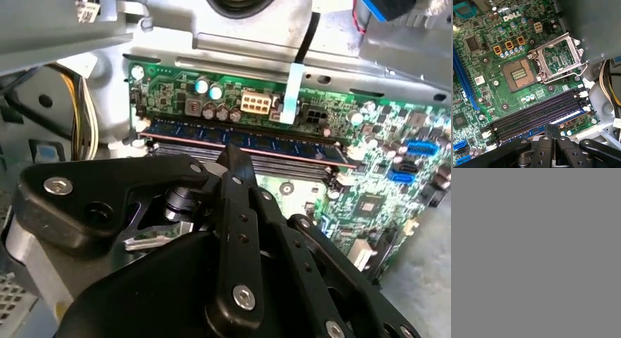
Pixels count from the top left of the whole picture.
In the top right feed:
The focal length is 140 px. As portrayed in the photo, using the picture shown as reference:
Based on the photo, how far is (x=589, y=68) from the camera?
8.65 inches

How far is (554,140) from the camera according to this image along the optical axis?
0.387ft

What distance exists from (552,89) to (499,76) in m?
0.081

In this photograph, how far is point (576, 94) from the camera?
0.198 meters

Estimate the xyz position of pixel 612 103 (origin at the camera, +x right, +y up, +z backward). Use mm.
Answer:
(118, -30, -210)

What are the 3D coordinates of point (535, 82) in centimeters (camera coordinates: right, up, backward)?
(-0.2, 0.2, -20.9)

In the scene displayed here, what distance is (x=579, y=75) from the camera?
19.3cm

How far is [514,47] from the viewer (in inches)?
8.21

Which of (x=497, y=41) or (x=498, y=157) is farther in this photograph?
(x=497, y=41)

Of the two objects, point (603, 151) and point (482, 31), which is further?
point (482, 31)

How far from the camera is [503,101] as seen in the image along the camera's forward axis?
0.694ft

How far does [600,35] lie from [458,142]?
240 millimetres

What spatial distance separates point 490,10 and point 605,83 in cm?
20.5

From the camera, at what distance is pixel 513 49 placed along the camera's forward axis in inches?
8.18

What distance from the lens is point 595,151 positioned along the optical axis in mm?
94

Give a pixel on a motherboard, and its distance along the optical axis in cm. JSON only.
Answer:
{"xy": [496, 66], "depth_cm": 21.0}

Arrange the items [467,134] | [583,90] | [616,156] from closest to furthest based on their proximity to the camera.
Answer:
[616,156] < [583,90] < [467,134]

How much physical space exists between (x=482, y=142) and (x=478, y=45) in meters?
0.147
